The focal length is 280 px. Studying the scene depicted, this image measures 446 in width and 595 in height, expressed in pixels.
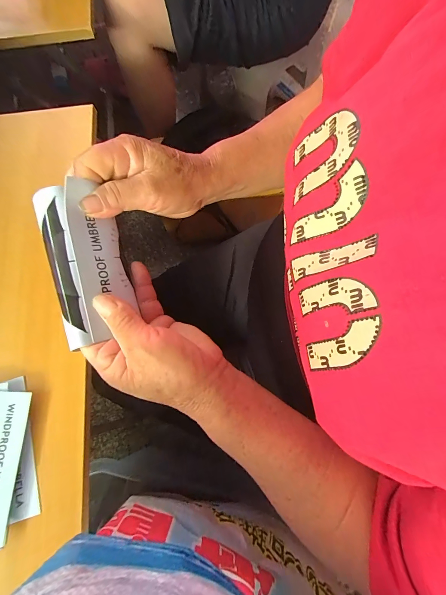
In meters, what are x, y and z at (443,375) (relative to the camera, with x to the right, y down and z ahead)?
(0.082, 0.029, 0.104)

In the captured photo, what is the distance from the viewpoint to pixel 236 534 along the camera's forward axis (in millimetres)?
283

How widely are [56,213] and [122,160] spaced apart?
0.060m

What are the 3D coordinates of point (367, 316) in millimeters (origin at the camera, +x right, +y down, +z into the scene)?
(68, 9, 132)

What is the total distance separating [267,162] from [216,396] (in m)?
0.208

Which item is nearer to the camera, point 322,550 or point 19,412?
point 322,550

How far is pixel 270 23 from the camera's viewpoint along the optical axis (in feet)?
2.124

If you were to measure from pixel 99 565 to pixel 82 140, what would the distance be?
0.417m

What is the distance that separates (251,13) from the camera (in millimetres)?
616

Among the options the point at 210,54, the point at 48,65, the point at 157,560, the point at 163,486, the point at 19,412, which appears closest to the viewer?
the point at 157,560

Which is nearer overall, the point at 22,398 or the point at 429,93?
the point at 429,93

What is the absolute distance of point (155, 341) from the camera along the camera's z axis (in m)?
0.175

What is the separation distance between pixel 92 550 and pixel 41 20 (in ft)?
3.125

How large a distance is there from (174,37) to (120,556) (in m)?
0.807

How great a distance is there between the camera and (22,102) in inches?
30.93

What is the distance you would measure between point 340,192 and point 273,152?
11.9cm

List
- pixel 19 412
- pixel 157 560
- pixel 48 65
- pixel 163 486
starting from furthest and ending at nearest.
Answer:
pixel 48 65 > pixel 163 486 > pixel 19 412 > pixel 157 560

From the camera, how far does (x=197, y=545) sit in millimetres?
219

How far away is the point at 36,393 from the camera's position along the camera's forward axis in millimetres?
267

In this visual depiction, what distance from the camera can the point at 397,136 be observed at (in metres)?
0.141

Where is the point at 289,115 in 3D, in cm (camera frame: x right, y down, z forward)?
(6.4, -17.6, 27.0)

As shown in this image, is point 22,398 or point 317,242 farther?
point 22,398

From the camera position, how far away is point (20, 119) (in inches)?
13.82
